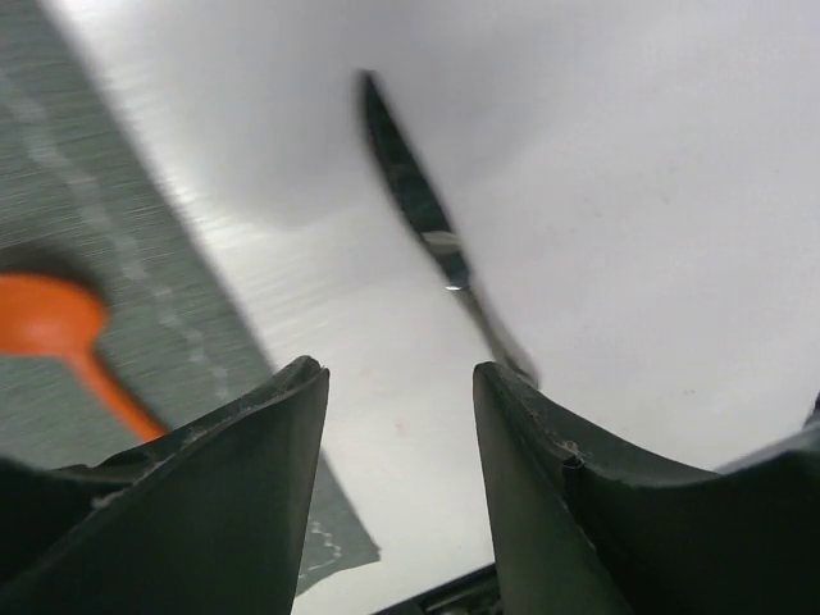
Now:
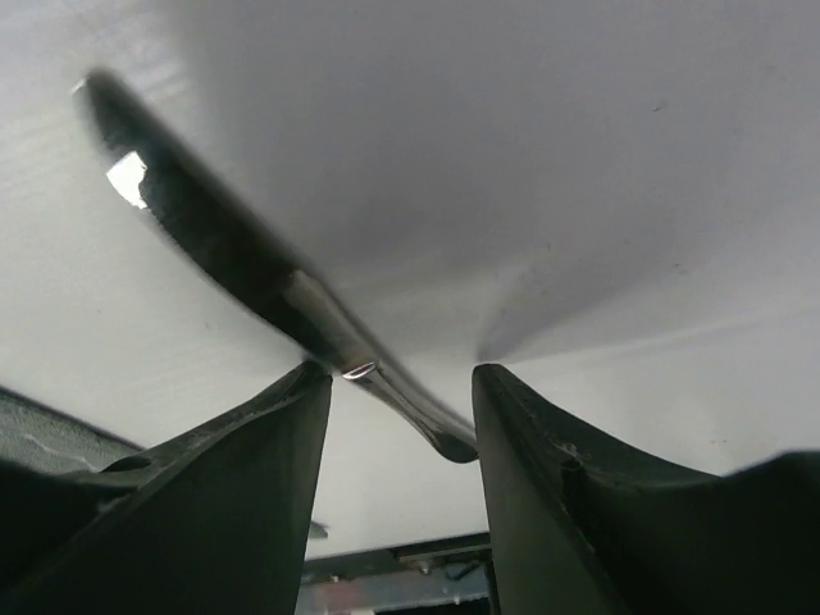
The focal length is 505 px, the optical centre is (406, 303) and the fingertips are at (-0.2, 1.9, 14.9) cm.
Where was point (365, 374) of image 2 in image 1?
[459, 289]
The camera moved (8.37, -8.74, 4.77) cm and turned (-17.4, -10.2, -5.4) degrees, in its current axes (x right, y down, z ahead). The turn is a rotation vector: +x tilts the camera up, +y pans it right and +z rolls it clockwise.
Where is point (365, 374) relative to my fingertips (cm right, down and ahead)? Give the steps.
Same point in image 1: (459, 289)
Lens distortion: small
Without the rotation = (459, 289) rotated by (17.4, 10.2, 5.4) degrees = (568, 136)
Disparity in y = 136 − 374 = -238 px
Pixels from centre = 136 − 303 = -167 px
Depth = (focal length × move down − pixels from centre × move ahead) / disparity = (505 × (-8.74) − (-167) × 4.77) / (-238) = (-4413.7 − (-796.59)) / (-238) = -3617.11 / (-238) = 15.2 cm
Right of the camera = (x − centre x) × depth / focal length = (365 − 406) × 15.2 / 505 = -1.2 cm
Down from the camera = (y − centre y) × depth / focal length = (374 − 303) × 15.2 / 505 = 2.1 cm
Offset = (right, down, depth) − fingertips = (-1.2, 2.1, 15.2) − (-0.2, 1.9, 14.9) = (-1.0, 0.2, 0.3) cm
Between the fingers? yes
